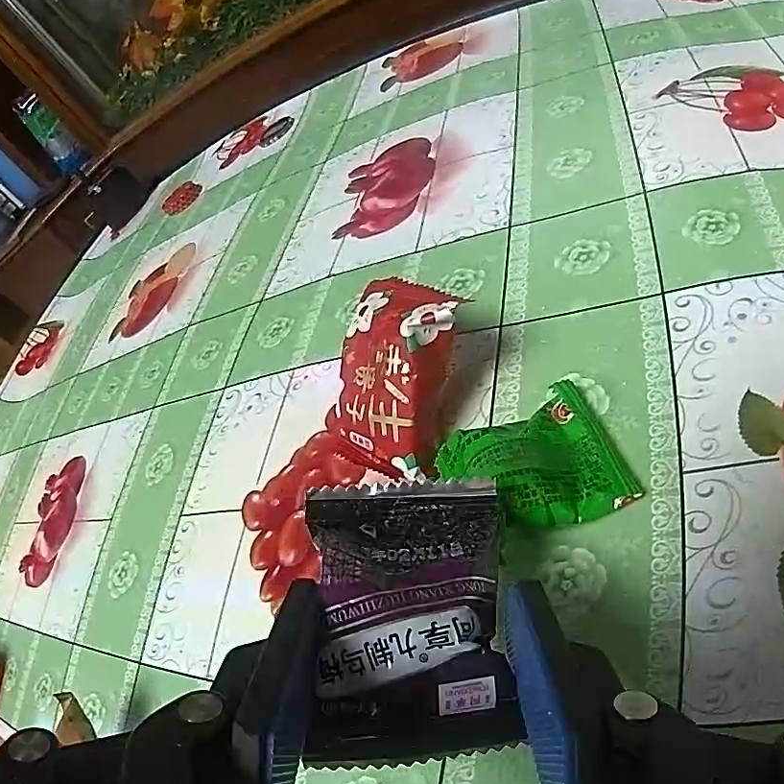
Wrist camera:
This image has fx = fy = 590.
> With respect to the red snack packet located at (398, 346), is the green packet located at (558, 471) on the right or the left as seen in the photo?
Right
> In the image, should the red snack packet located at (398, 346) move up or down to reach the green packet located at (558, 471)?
Down
